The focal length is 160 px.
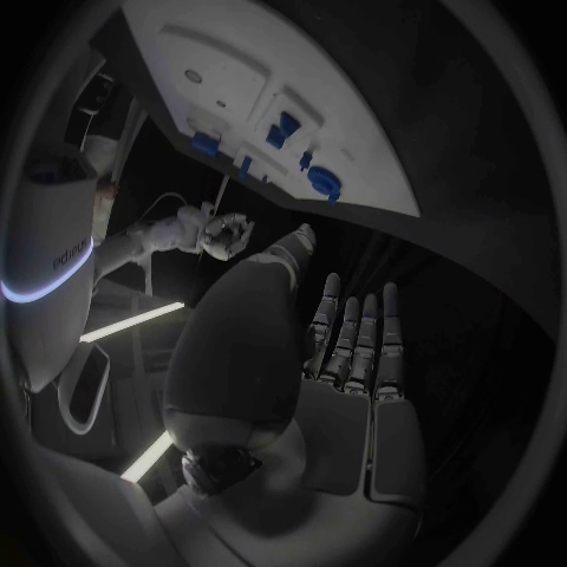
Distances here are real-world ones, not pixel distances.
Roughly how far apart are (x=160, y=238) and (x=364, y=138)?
590 mm

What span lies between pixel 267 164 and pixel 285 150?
7.6cm

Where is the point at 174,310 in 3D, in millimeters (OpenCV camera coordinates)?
(-1869, 348, 2294)

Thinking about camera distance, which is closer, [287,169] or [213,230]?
[287,169]

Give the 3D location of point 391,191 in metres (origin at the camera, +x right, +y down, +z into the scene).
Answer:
(0.144, -0.101, 0.179)

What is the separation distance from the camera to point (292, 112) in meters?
0.131

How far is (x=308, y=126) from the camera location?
14.2cm

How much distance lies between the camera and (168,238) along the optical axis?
430 millimetres

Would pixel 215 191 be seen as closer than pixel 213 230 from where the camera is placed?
No

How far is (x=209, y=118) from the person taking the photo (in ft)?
0.644

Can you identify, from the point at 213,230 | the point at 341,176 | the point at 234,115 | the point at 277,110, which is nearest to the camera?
the point at 277,110

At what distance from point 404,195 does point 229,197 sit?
59.18 inches

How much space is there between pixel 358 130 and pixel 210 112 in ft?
0.764

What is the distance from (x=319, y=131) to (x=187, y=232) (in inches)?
17.55

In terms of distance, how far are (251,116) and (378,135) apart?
167mm

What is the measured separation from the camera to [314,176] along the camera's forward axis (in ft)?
0.825

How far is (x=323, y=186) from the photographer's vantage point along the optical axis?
0.255 meters

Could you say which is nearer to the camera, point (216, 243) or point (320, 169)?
point (320, 169)

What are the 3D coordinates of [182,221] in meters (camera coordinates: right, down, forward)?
(-0.322, -0.156, 0.425)

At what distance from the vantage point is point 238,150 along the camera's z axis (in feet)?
1.061

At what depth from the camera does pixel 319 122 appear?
13.3 centimetres

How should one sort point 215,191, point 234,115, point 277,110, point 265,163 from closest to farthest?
1. point 277,110
2. point 234,115
3. point 265,163
4. point 215,191

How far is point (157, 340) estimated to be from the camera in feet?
7.053
